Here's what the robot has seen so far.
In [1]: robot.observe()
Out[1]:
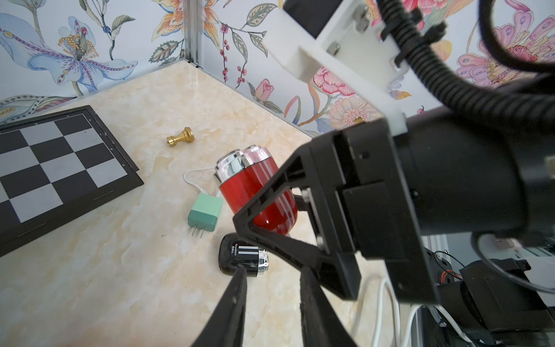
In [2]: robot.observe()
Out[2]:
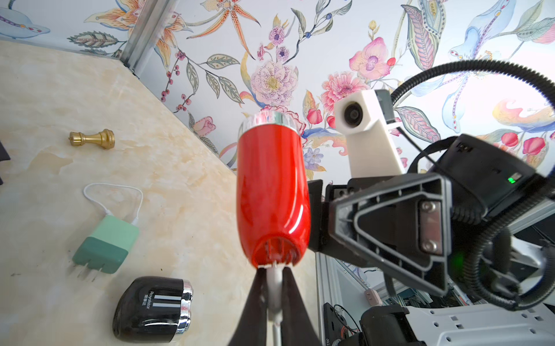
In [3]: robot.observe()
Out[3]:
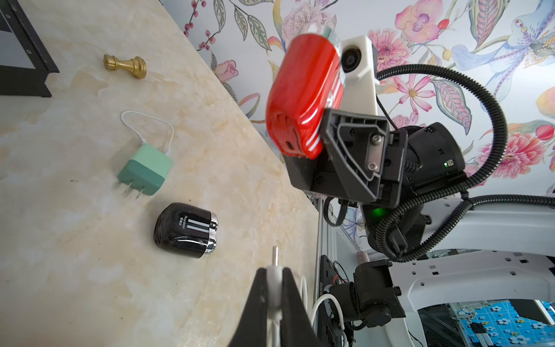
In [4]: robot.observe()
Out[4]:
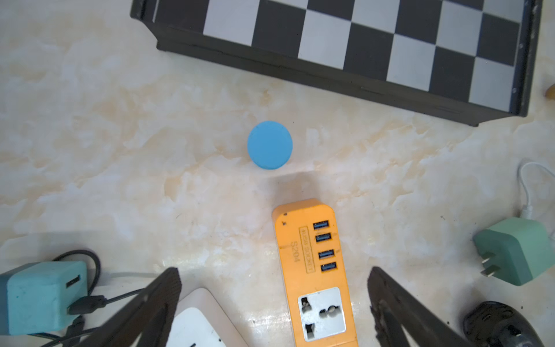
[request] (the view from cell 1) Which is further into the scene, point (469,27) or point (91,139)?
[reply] point (469,27)
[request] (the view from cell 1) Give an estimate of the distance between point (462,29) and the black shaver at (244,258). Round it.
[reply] roughly 21 inches
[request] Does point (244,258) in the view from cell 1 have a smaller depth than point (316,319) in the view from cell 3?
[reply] yep
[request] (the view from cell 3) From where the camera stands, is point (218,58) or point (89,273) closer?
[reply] point (89,273)
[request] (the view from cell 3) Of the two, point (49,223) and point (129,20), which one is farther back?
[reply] point (129,20)
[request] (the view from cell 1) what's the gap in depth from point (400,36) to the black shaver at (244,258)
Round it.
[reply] roughly 7 inches
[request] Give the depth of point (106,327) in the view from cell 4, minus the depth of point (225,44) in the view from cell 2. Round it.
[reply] -18 inches
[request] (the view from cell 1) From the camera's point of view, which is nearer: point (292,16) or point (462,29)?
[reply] point (292,16)
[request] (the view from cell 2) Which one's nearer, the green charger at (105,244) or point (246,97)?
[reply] the green charger at (105,244)
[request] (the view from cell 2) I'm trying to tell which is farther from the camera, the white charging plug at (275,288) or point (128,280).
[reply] point (128,280)
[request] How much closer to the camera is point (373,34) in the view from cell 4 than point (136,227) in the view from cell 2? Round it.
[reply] 4 inches
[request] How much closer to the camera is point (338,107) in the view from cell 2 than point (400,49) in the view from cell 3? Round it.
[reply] 11 inches
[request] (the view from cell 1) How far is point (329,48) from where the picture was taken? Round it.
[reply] roughly 4 inches
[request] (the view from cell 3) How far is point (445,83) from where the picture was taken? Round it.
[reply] roughly 18 inches
